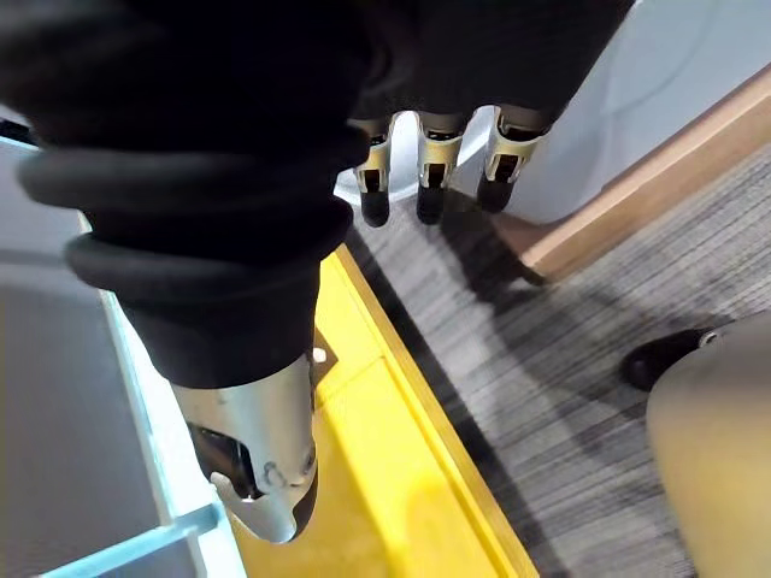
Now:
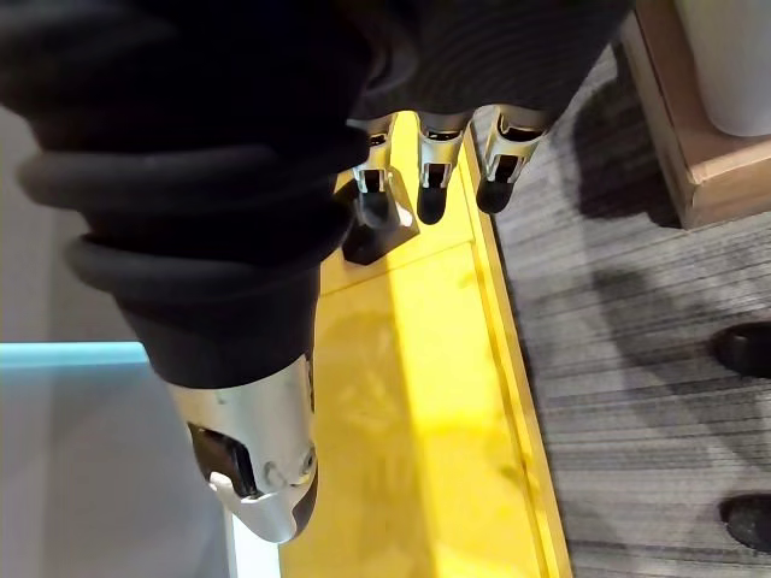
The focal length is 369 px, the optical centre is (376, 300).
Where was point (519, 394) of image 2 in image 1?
[470, 491]
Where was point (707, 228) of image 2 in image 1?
[572, 277]
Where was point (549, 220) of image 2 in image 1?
[452, 302]
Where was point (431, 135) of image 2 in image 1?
on the gripper
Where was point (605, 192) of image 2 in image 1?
[484, 268]
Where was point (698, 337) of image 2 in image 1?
[606, 370]
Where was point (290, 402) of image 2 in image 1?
on the gripper
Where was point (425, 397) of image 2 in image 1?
[391, 524]
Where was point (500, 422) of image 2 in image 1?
[463, 527]
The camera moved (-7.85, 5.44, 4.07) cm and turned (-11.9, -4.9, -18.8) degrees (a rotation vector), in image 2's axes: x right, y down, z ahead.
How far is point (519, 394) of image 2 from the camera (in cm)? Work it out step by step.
Match in image 1: (470, 491)
Lens distortion: small
With the camera's turn undone = (470, 491) rotated by (11.9, 4.9, 18.8) degrees = (443, 429)
Disparity in x = 443 - 519 = -76 px
Pixels from centre = 443 - 376 = 67 px
Depth = (focal length · move right - pixels from centre · move ahead) / disparity = (369 · (-7.85) - 67 · 4.07) / (-76) = (-2896.65 - 272.69) / (-76) = -3169.34 / (-76) = 41.7 cm
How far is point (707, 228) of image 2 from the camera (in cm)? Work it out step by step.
Match in image 1: (572, 277)
Lens distortion: small
With the camera's turn undone = (572, 277) rotated by (11.9, 4.9, 18.8) degrees = (627, 272)
Disparity in x = 627 - 707 = -80 px
Pixels from centre = 627 - 376 = 251 px
Depth = (focal length · move right - pixels from centre · move ahead) / disparity = (369 · (-7.85) - 251 · 4.07) / (-80) = (-2896.65 - 1021.57) / (-80) = -3918.22 / (-80) = 49.0 cm
